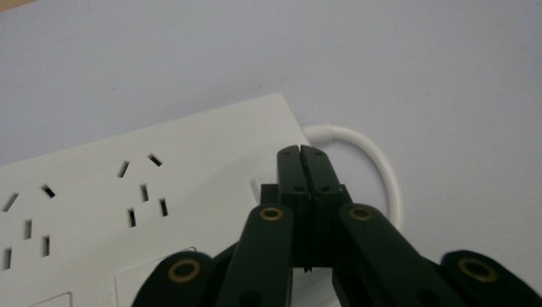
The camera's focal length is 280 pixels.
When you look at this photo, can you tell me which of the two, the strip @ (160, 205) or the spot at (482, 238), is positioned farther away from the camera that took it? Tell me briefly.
The spot at (482, 238) lies farther out.
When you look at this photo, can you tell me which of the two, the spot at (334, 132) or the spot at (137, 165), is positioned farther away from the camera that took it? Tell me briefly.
The spot at (334, 132) lies farther out.
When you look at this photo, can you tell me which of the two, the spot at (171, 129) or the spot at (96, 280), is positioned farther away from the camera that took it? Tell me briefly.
The spot at (171, 129) lies farther out.
